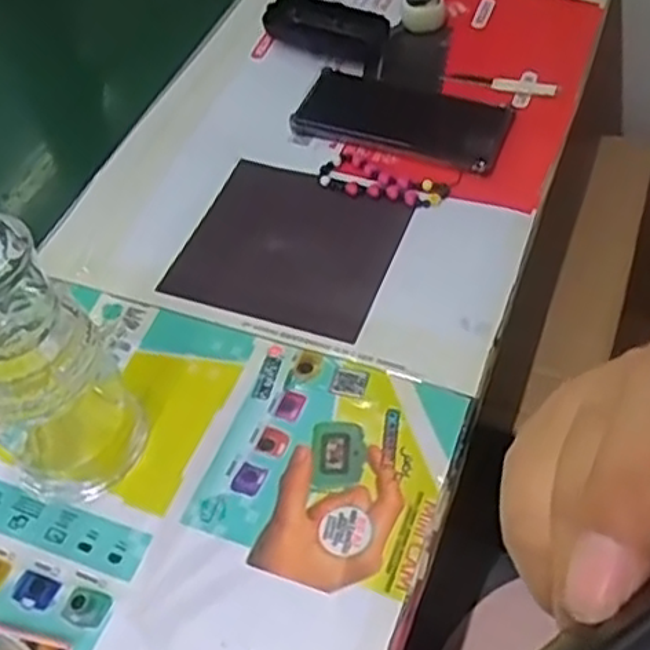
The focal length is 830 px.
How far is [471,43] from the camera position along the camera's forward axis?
2.339 ft

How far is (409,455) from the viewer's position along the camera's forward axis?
486mm

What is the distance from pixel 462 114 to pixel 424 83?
4.1 centimetres

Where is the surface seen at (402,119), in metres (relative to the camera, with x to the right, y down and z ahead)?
(0.065, -0.173, 0.690)

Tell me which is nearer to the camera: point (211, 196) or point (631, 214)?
point (211, 196)

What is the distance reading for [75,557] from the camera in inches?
18.41

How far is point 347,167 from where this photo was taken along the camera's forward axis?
62.8 centimetres

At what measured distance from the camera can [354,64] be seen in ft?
2.298

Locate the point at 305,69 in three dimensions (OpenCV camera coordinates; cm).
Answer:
(-1.7, -22.1, 71.0)

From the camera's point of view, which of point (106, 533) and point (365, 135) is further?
point (365, 135)

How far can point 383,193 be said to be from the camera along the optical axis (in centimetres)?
61.2

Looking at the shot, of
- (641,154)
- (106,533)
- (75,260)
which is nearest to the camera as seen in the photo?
(106,533)

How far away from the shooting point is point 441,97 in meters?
0.669

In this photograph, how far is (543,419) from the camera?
0.661 feet

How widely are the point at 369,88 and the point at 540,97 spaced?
142 mm

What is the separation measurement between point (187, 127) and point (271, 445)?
11.93 inches

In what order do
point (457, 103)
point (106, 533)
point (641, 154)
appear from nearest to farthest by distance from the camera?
point (106, 533)
point (457, 103)
point (641, 154)

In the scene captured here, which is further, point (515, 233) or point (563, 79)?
point (563, 79)

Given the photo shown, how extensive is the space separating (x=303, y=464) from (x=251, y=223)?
219 millimetres

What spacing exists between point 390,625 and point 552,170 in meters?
0.354

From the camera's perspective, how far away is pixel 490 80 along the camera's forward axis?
0.682 m

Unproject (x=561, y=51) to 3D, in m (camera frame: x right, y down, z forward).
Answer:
(0.196, -0.227, 0.673)

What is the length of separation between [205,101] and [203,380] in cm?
27.5
